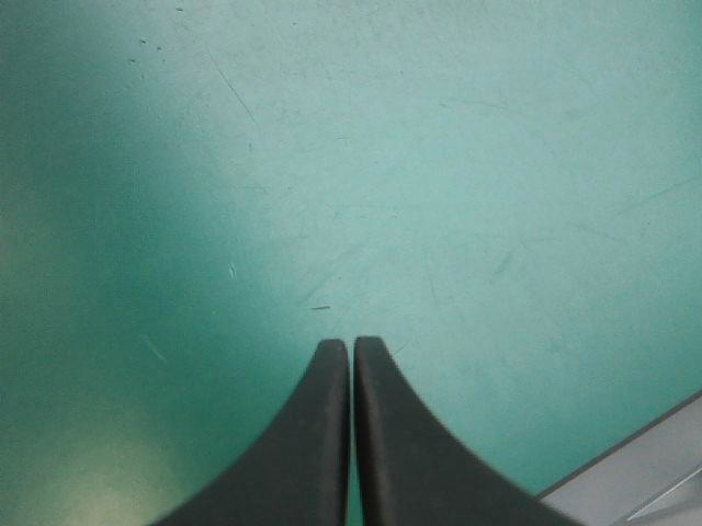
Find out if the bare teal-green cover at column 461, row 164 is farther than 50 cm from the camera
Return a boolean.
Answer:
False
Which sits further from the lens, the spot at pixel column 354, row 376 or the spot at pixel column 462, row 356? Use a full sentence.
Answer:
Of the pair the spot at pixel column 462, row 356 and the spot at pixel column 354, row 376, the one farther out is the spot at pixel column 462, row 356.
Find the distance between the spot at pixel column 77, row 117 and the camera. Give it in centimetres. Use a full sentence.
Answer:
In this image, the depth of the spot at pixel column 77, row 117 is roughly 31.3 cm.
